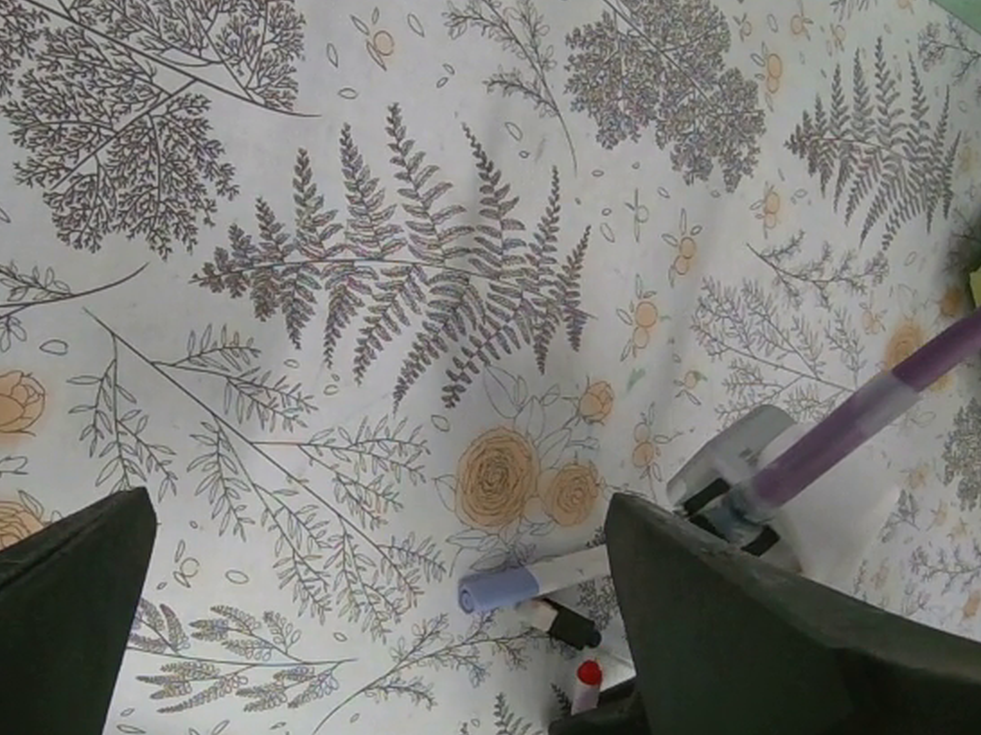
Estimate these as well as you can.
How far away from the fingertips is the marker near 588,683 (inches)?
8.6 inches
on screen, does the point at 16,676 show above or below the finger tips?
below
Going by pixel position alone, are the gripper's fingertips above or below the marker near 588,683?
above
